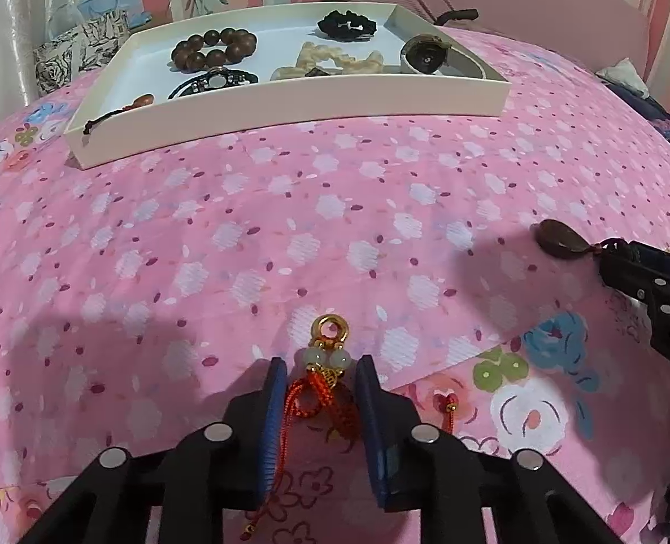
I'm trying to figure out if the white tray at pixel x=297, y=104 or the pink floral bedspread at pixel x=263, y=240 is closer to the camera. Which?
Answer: the pink floral bedspread
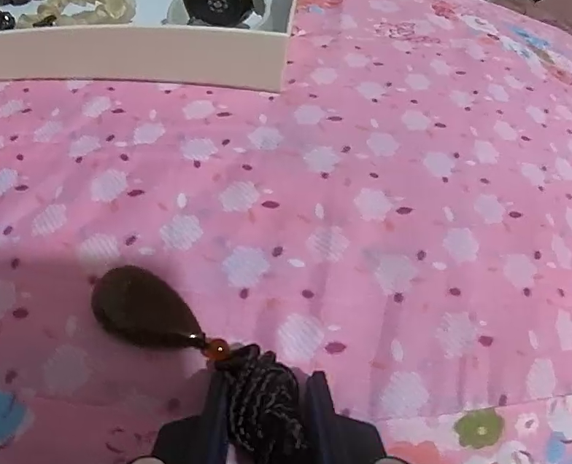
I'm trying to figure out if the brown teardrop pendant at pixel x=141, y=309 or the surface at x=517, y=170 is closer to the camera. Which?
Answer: the brown teardrop pendant at pixel x=141, y=309
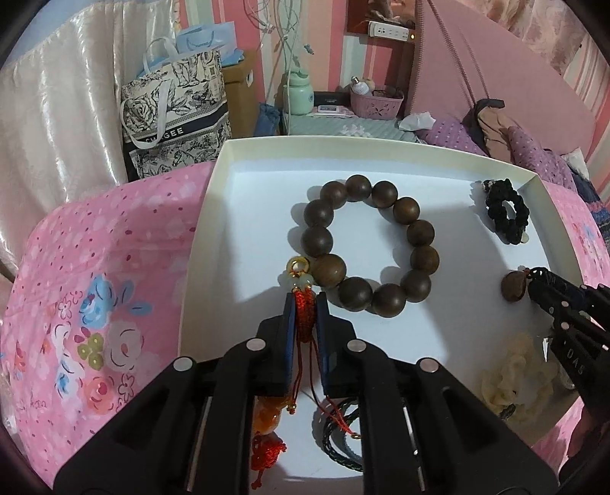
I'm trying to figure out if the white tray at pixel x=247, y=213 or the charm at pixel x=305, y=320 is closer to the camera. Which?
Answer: the charm
